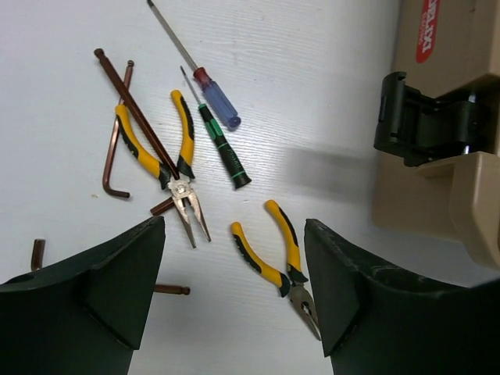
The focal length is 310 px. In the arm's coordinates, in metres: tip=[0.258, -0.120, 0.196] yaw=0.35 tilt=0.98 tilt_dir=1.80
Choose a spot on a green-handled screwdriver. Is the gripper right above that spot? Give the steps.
Green-handled screwdriver: at (223, 149)
Spot straight below the gripper: (208, 220)
Gap right in the picture ≈ 0.013 m
Gap up in the picture ≈ 0.075 m
Picture right, in the arm's axes = (cos(yaw), sin(yaw)) = (cos(0.35), sin(0.35)) = (0.939, 0.343)
Picture up, in the arm's axes = (-sin(yaw), cos(yaw)) = (-0.343, 0.939)
Move = gap right × picture right + gap up × picture up = 0.013 × (0.939, 0.343) + 0.075 × (-0.343, 0.939) = (-0.014, 0.075) m
New position = tip + move = (0.258, -0.120) + (-0.014, 0.075) = (0.244, -0.045) m
Distance to move = √((-0.014)² + 0.075²) = 0.076 m
Lined up (within 0.02 m)? 0.076 ≥ 0.02, so no
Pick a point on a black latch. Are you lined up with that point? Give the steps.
Black latch: at (422, 117)
Spot straight below the gripper: (208, 220)
Gap right in the picture ≈ 0.149 m
Gap up in the picture ≈ 0.080 m
Picture right, in the arm's axes = (cos(yaw), sin(yaw)) = (cos(0.35), sin(0.35)) = (0.939, 0.343)
Picture up, in the arm's axes = (-sin(yaw), cos(yaw)) = (-0.343, 0.939)
Move = gap right × picture right + gap up × picture up = 0.149 × (0.939, 0.343) + 0.080 × (-0.343, 0.939) = (0.112, 0.126) m
New position = tip + move = (0.258, -0.120) + (0.112, 0.126) = (0.370, 0.006) m
Distance to move = √(0.112² + 0.126²) = 0.169 m
Lined up (within 0.02 m)? 0.169 ≥ 0.02, so no
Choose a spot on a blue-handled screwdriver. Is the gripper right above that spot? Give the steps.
Blue-handled screwdriver: at (215, 97)
Spot straight below the gripper: (208, 220)
Gap right in the picture ≈ 0.003 m
Gap up in the picture ≈ 0.132 m
Picture right, in the arm's axes = (cos(yaw), sin(yaw)) = (cos(0.35), sin(0.35)) = (0.939, 0.343)
Picture up, in the arm's axes = (-sin(yaw), cos(yaw)) = (-0.343, 0.939)
Move = gap right × picture right + gap up × picture up = 0.003 × (0.939, 0.343) + 0.132 × (-0.343, 0.939) = (-0.042, 0.125) m
New position = tip + move = (0.258, -0.120) + (-0.042, 0.125) = (0.216, 0.005) m
Distance to move = √((-0.042)² + 0.125²) = 0.132 m
Lined up (within 0.02 m)? 0.132 ≥ 0.02, so no
